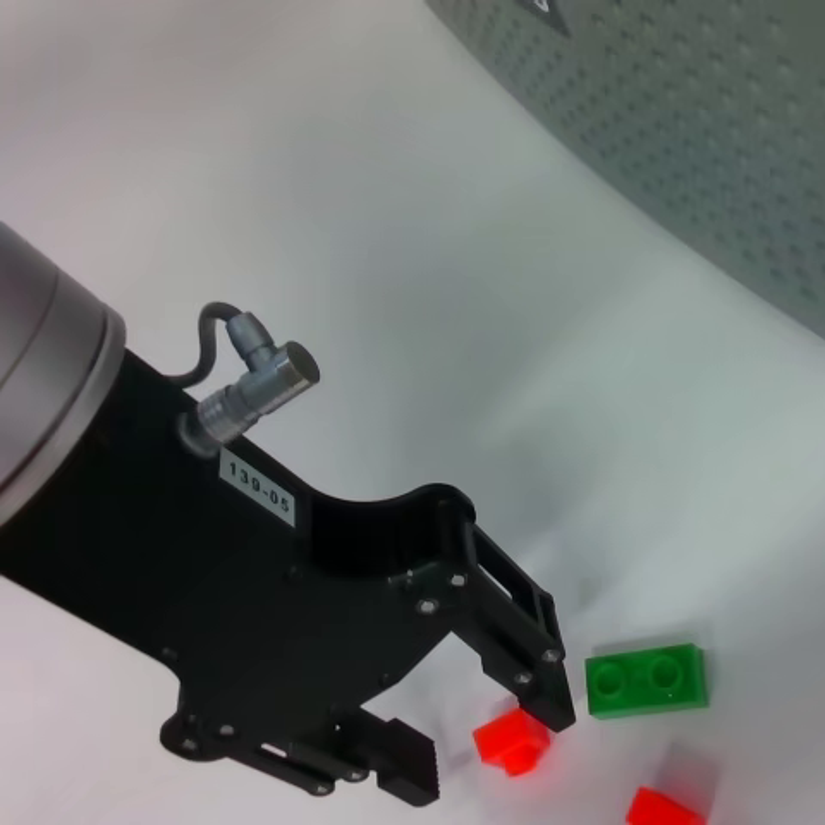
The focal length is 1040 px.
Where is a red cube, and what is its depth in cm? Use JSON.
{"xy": [513, 745], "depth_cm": 28.2}
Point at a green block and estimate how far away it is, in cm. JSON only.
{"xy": [647, 679], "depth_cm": 28.0}
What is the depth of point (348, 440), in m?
0.358
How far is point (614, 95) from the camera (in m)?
0.268
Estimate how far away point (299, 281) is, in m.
0.395
